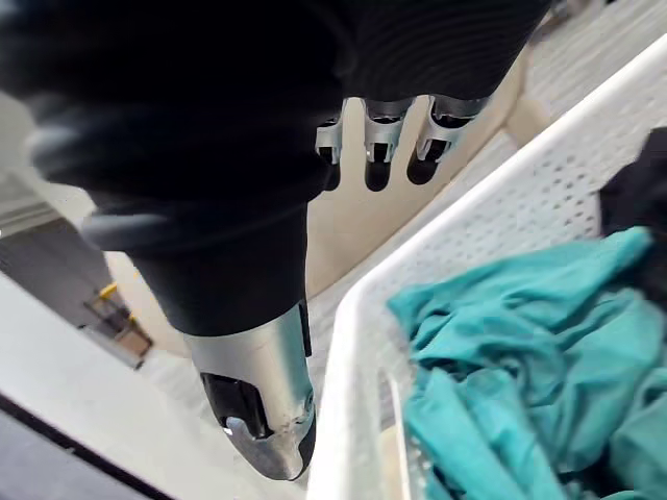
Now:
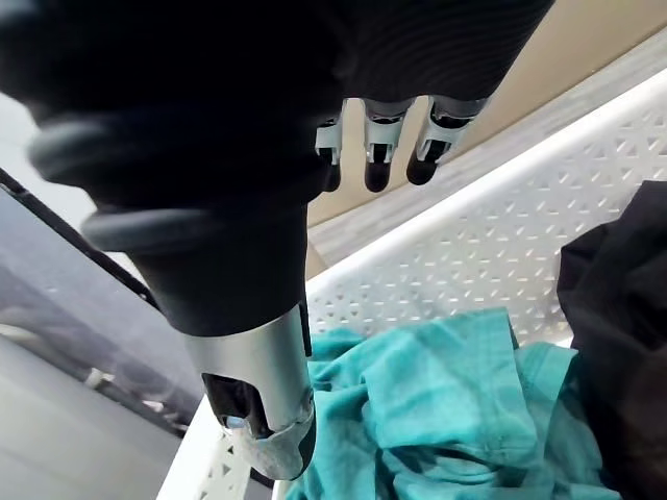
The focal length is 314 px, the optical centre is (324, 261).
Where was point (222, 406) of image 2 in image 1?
on the gripper
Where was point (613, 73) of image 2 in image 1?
[437, 199]
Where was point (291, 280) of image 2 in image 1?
on the gripper
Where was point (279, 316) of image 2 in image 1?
on the gripper
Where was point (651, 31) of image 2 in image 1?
[451, 172]
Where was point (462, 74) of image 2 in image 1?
on the gripper
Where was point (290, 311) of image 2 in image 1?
on the gripper
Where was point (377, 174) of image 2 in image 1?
on the gripper
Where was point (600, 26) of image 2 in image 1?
hidden
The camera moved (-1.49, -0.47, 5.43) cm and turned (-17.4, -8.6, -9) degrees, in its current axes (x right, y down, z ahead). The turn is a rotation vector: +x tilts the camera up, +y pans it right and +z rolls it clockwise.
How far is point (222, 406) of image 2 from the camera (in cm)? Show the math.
In image 1: it moves with the camera, so can't triangulate
Estimated depth ≈ 7.2 cm
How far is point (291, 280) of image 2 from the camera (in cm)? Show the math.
In image 1: it moves with the camera, so can't triangulate
Estimated depth ≈ 6.1 cm
